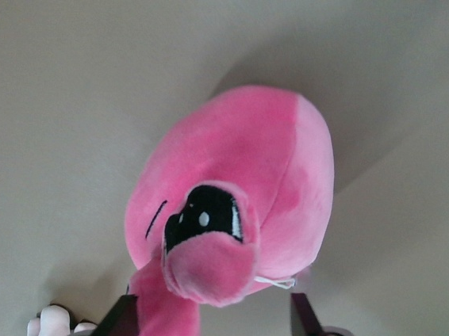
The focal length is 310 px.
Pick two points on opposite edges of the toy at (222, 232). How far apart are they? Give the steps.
True size ≈ 14.0 cm
Endpoints: (124, 232), (323, 234)
Size in pixels = sqrt((323 - 124)^2 + (234 - 232)^2) = 199 px
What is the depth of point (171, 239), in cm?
14.4
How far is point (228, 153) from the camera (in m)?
0.176
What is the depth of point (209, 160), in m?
0.176
